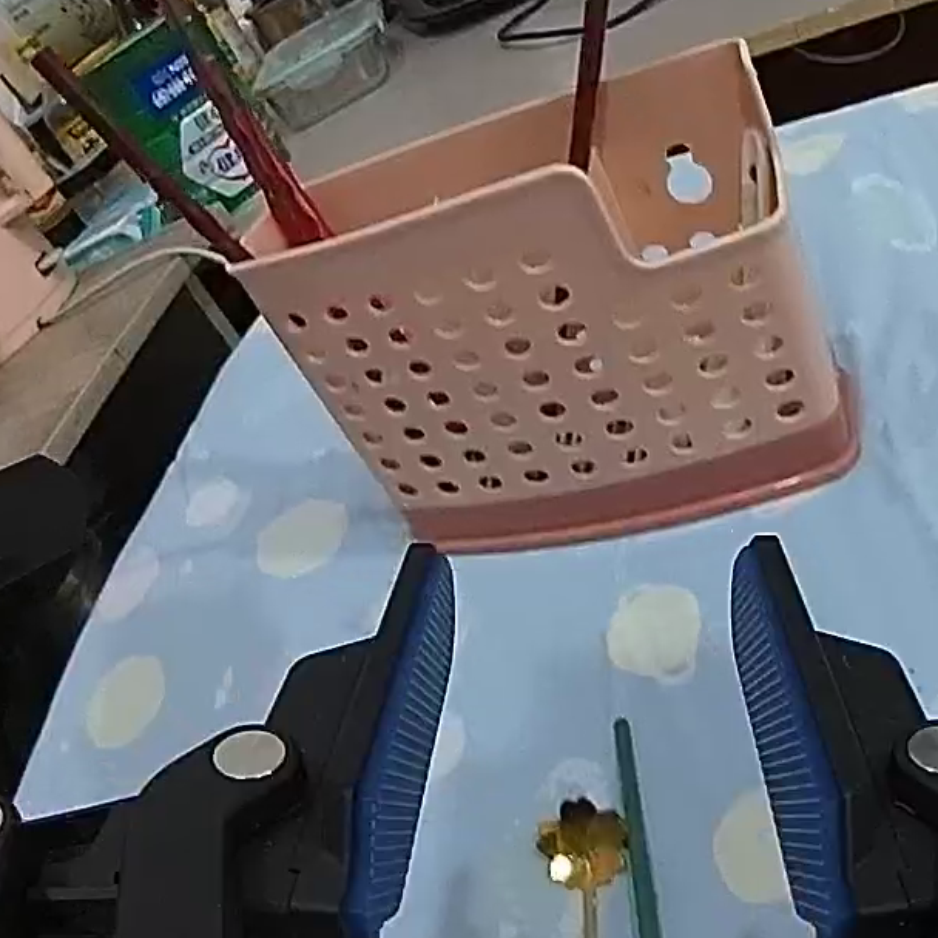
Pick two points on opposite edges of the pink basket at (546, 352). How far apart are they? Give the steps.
True size ~ 15.9 cm
Opposite edges: (478, 123), (614, 534)
Apparent size = sqrt((614 - 478)**2 + (534 - 123)**2) = 433 px
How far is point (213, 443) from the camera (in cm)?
52.6
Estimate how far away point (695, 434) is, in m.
0.328
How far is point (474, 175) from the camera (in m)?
0.344
